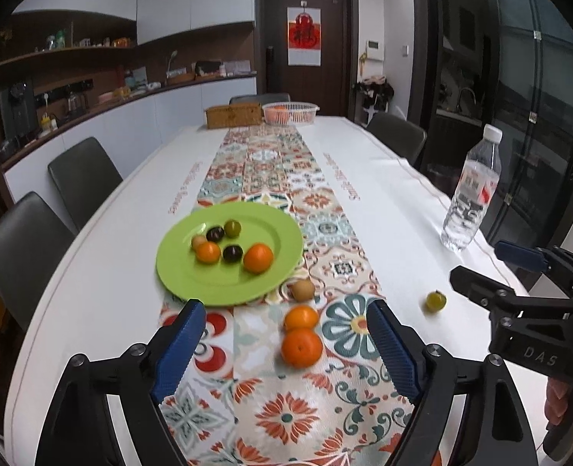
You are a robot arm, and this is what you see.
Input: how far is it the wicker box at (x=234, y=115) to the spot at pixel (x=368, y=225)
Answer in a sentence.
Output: They're about 84.6 cm apart.
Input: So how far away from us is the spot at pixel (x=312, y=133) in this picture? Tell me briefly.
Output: Close to 86.3 cm.
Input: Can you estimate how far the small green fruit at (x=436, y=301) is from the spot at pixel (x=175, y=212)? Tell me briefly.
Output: Estimated: 47.5 cm.
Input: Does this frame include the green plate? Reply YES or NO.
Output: YES.
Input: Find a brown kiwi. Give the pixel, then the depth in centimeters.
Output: (x=303, y=289), 26.9 cm
